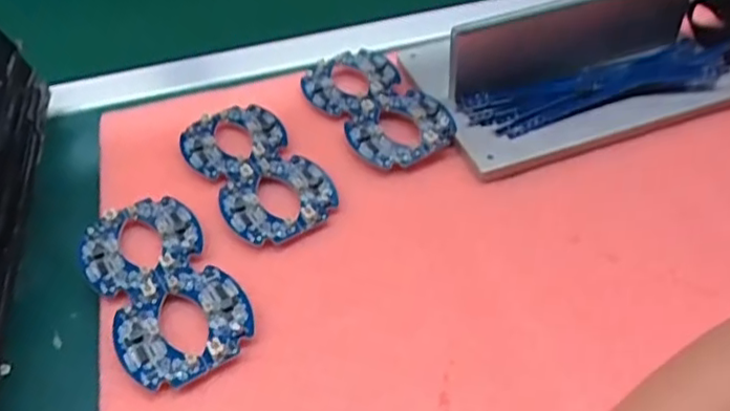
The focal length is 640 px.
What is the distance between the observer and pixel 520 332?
12.32 inches

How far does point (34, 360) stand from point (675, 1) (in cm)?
46.4

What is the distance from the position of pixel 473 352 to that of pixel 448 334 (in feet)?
0.050

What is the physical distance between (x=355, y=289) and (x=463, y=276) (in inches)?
2.27

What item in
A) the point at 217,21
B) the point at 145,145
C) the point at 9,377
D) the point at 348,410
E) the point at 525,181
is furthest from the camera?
the point at 217,21

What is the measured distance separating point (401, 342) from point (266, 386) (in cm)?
6.8

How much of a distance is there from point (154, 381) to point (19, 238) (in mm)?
157

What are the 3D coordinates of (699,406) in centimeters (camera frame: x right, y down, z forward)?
(12.5, 7.5, 24.0)

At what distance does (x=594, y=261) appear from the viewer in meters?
0.342

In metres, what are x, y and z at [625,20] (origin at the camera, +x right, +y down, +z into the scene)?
(0.174, -0.124, 0.428)

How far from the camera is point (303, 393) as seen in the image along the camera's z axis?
299mm

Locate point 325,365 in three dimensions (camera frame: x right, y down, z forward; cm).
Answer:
(-1.9, 7.7, 31.0)

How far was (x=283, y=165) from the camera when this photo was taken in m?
0.404

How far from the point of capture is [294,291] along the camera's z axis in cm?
33.8

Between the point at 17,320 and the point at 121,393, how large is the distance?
9.7cm

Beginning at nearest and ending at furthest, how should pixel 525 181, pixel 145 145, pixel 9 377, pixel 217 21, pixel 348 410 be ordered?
1. pixel 348 410
2. pixel 9 377
3. pixel 525 181
4. pixel 145 145
5. pixel 217 21

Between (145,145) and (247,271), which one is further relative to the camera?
(145,145)

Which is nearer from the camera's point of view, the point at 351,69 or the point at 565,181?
the point at 565,181

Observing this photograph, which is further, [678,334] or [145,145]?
[145,145]

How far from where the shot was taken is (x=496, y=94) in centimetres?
40.7

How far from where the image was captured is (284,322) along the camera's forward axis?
32.7 cm

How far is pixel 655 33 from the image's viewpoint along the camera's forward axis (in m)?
0.456

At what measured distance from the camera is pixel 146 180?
40.7cm
